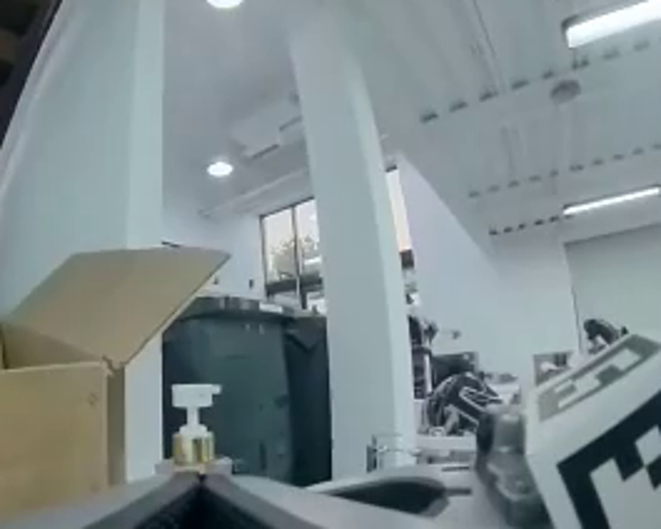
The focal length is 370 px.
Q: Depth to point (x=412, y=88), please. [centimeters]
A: It's about 266.8 centimeters away.
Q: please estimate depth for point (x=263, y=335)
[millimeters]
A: I'd estimate 1189 millimeters.
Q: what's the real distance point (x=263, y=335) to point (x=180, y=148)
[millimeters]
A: Approximately 5953 millimeters.
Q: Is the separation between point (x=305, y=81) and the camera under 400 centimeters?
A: yep
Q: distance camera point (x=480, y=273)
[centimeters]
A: It's 639.7 centimeters away.
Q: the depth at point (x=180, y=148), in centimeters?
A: Looks like 615.6 centimeters.
